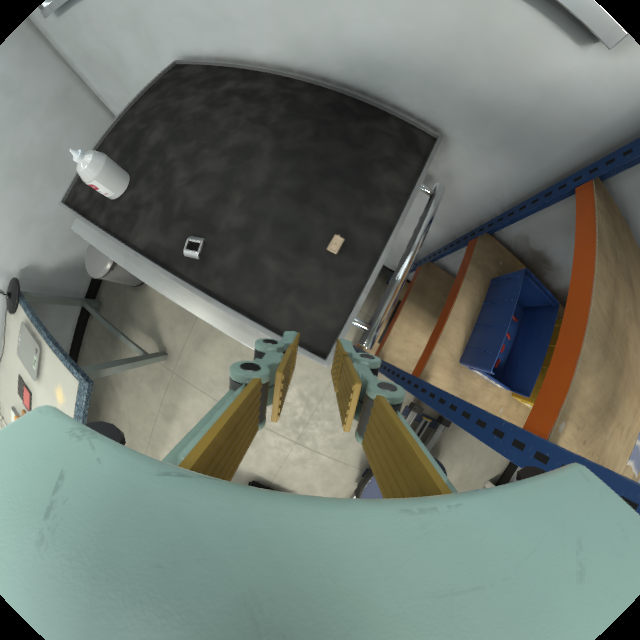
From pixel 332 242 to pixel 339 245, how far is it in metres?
0.010

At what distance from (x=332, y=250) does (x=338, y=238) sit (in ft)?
0.065

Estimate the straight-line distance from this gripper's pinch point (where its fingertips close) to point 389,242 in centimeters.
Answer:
22.1

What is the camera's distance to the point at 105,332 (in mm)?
1235

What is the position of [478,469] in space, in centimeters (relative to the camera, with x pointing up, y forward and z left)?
(-106.2, 134.0, -112.6)

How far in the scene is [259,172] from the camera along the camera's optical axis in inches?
13.28

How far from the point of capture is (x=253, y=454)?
1274 mm

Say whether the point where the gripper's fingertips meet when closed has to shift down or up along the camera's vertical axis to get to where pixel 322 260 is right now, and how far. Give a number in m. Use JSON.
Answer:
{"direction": "up", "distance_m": 0.114}

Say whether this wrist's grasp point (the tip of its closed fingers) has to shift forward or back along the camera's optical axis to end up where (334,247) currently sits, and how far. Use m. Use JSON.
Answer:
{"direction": "forward", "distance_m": 0.139}

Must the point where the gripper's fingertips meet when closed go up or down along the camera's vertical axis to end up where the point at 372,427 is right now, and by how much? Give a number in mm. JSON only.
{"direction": "down", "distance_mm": 18}

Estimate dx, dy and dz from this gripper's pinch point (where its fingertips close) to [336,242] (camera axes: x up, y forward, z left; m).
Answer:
(0.139, 0.139, -0.026)

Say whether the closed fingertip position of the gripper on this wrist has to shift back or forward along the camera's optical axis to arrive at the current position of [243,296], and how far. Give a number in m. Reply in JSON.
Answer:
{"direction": "forward", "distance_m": 0.137}

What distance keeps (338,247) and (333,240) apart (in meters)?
0.012

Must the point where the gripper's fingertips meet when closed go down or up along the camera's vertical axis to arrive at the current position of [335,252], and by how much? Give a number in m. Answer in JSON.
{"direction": "up", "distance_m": 0.125}

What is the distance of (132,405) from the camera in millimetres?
1240

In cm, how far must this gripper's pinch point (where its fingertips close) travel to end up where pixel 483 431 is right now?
24.7

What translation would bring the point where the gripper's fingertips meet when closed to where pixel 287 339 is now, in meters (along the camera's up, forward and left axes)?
(0.019, -0.010, 0.021)

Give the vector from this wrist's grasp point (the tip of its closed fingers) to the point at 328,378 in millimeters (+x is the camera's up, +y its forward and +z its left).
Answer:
(-271, 1101, -48)

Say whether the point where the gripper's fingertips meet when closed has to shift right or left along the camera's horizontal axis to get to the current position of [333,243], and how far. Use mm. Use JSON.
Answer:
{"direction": "right", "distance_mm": 22}

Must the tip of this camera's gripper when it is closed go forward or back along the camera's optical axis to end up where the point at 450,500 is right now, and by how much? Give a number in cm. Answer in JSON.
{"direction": "back", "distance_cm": 17.0}
